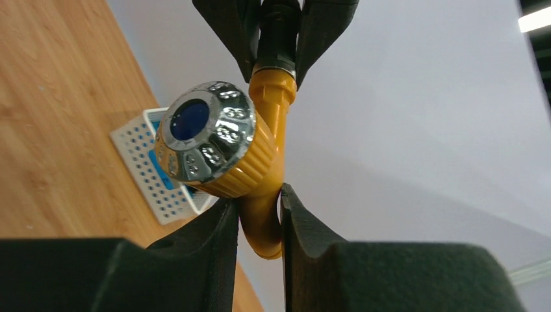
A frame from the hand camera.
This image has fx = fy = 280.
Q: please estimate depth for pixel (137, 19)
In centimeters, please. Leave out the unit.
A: 71.2
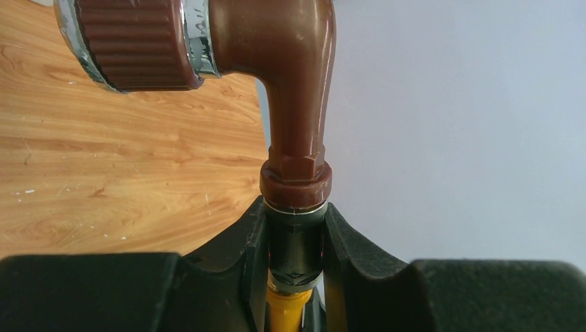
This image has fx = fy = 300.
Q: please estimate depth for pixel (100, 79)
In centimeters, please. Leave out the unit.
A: 8.4
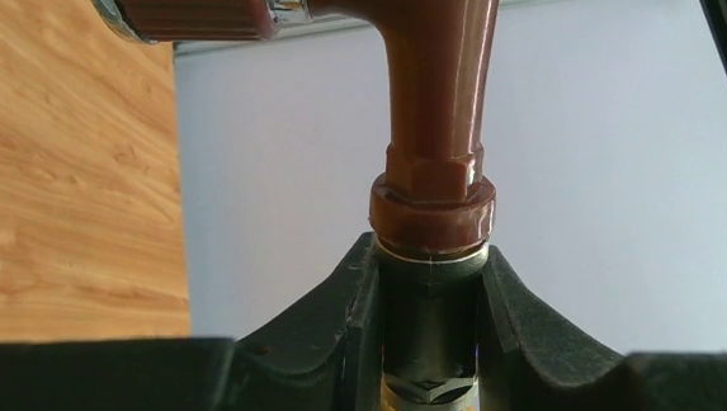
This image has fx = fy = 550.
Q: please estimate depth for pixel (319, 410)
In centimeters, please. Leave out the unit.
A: 5.9
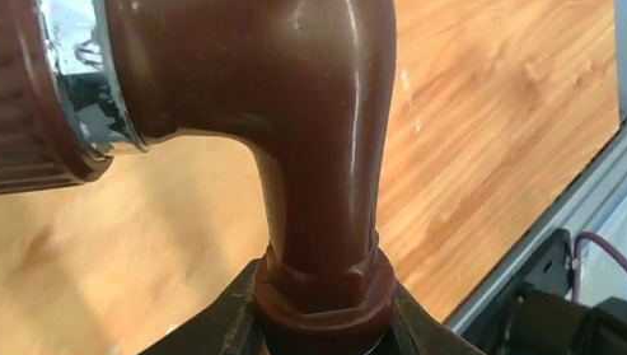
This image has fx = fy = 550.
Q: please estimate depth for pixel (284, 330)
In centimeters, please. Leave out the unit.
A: 9.5
